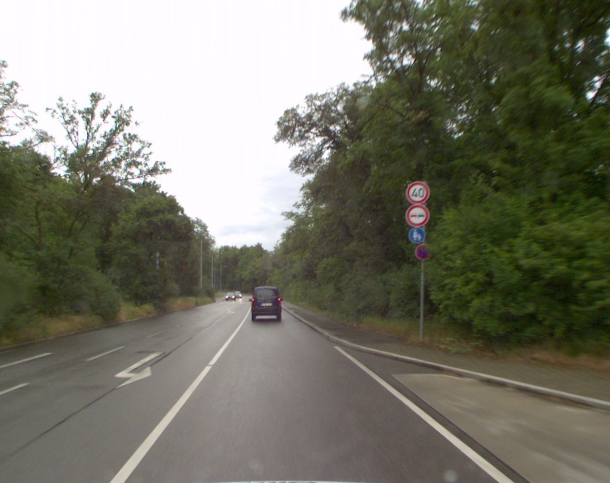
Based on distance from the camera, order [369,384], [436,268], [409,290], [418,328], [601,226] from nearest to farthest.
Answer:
1. [369,384]
2. [601,226]
3. [436,268]
4. [418,328]
5. [409,290]

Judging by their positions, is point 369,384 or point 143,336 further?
point 143,336

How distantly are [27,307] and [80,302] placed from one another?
8002 millimetres

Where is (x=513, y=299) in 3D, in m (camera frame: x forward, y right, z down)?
(11.40, 4.50, 1.26)

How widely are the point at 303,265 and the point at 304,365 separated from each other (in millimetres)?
38017

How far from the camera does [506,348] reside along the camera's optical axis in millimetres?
11473

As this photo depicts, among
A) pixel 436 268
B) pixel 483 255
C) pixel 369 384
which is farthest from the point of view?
pixel 436 268

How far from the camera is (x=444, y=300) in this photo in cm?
1225

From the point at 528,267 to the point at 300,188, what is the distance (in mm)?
40250

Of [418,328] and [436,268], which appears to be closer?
[436,268]

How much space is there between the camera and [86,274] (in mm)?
19815

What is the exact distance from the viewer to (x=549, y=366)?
9408mm

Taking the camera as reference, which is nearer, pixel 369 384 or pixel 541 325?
pixel 369 384

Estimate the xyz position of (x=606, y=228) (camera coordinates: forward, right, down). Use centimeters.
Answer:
(1068, 596, -23)

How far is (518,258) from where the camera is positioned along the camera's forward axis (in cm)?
1110

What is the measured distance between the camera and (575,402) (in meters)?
6.90

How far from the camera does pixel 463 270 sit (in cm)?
1216

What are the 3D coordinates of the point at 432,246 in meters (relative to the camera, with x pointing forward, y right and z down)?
(13.40, 3.22, 0.16)

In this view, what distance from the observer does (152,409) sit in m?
6.48

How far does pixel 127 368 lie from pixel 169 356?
178 cm

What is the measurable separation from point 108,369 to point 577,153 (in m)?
11.1

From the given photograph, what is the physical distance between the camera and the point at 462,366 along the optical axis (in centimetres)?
954

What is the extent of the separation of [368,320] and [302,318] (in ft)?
29.5
